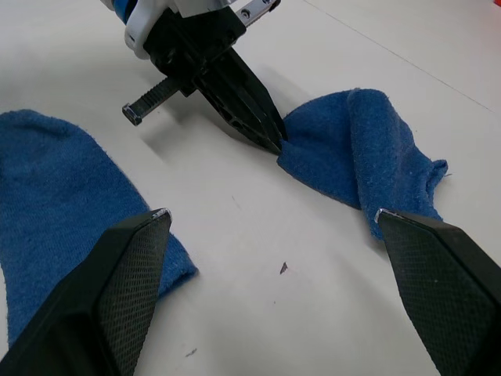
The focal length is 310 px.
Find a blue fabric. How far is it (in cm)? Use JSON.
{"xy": [350, 148], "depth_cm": 19.8}
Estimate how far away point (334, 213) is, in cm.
18.9
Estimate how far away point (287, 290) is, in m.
0.160
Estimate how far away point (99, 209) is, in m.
0.174
